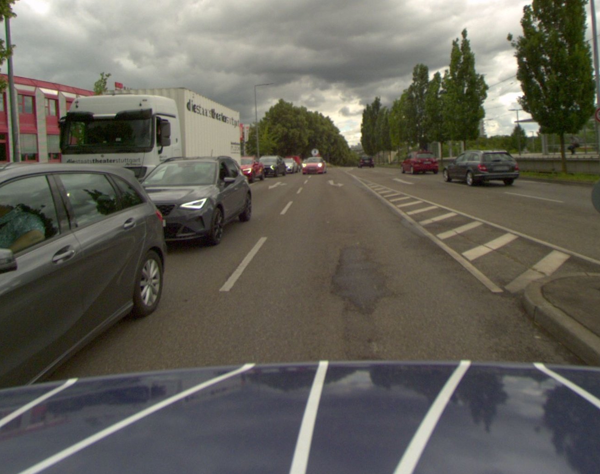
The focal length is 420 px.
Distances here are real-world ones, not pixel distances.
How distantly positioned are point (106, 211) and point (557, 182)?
17214mm

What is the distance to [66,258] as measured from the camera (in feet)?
10.3

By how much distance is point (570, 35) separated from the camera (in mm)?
15962

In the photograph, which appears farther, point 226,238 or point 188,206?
point 226,238

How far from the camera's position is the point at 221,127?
1644cm

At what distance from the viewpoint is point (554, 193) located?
13228 mm

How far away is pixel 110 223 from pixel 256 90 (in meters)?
52.7

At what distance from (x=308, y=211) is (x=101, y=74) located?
16315mm

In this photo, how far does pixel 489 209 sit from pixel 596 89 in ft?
36.4

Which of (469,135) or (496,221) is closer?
(496,221)

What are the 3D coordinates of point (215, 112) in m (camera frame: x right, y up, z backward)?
(-3.19, 4.74, -15.59)

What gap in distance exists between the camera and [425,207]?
11707 millimetres

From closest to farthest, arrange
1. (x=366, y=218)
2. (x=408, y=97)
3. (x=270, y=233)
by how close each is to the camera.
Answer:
(x=270, y=233)
(x=366, y=218)
(x=408, y=97)

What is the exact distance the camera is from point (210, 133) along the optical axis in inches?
591

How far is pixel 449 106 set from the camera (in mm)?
28036

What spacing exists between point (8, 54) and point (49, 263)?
13501 mm

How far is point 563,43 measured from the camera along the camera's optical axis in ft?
52.7

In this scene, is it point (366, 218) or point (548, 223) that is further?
point (366, 218)

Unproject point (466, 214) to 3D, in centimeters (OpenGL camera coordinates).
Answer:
(408, 55, -1008)

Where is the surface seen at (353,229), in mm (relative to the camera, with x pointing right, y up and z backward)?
(1151, 186, -8912)

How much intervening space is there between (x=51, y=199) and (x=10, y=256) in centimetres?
58

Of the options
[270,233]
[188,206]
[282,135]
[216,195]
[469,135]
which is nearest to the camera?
[188,206]

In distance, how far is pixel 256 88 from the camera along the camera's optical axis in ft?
173
